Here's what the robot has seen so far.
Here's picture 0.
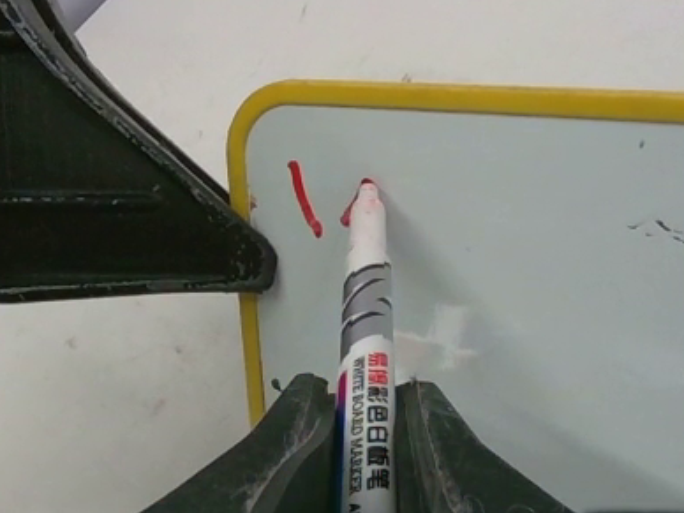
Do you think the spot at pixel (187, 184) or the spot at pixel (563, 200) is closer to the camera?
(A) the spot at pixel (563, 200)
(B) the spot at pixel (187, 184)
(A)
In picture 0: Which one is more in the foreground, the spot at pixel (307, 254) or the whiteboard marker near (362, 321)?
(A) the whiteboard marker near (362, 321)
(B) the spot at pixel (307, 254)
(A)
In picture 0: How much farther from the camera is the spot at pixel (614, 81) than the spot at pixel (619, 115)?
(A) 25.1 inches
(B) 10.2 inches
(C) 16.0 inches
(B)
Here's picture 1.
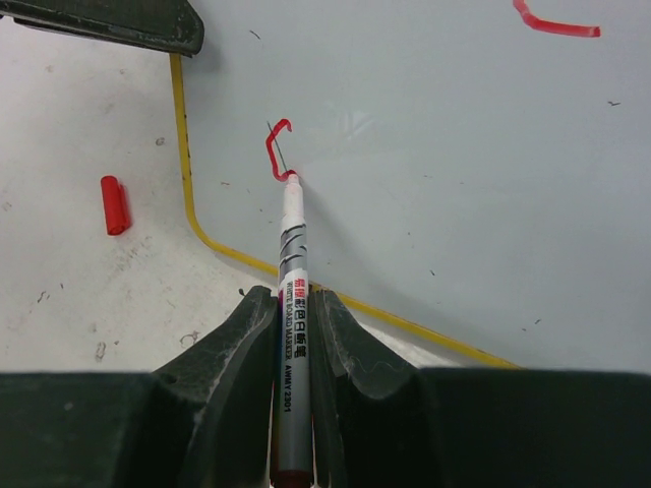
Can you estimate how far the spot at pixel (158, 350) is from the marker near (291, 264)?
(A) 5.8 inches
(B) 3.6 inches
(A)
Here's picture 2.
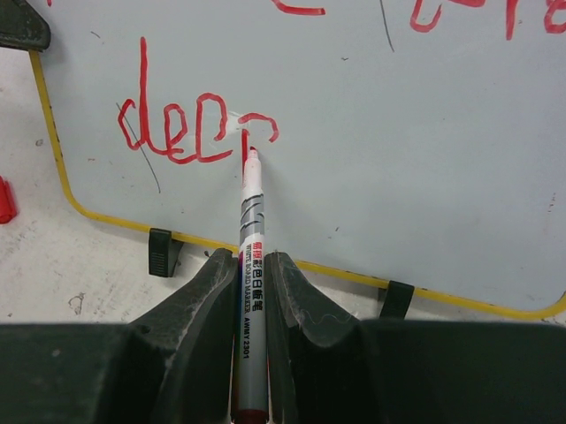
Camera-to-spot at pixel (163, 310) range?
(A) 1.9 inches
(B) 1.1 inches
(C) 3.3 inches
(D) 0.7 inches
(C)
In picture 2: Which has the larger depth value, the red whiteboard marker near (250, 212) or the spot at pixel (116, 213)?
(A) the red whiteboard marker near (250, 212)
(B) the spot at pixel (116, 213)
(B)
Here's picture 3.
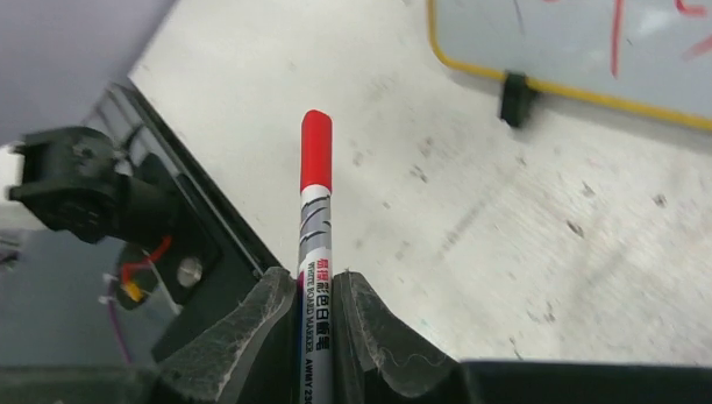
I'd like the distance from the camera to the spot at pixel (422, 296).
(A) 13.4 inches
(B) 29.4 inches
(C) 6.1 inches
(A)
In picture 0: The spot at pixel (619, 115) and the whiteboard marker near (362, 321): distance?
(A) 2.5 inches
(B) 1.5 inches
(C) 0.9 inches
(A)
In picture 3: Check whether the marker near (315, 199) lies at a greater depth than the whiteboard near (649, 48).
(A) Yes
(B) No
(B)
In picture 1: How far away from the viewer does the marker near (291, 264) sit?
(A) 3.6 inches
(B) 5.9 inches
(B)
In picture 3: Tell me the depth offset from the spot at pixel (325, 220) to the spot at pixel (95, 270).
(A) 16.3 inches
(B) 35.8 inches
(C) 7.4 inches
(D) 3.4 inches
(A)
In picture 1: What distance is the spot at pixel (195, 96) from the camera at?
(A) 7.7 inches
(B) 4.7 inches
(A)
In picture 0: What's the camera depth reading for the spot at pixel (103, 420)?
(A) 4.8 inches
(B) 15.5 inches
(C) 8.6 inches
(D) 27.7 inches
(B)
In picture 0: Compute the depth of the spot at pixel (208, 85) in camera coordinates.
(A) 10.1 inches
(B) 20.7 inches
(B)
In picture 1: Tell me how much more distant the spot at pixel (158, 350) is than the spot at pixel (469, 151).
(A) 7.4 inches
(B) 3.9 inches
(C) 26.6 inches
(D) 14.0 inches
(B)
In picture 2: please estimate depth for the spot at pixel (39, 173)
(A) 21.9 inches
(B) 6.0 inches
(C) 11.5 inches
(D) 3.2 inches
(C)
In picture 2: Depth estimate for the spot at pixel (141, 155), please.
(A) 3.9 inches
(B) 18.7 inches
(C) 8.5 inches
(C)
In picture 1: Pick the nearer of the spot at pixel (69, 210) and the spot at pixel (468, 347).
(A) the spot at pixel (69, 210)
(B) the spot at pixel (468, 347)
(B)
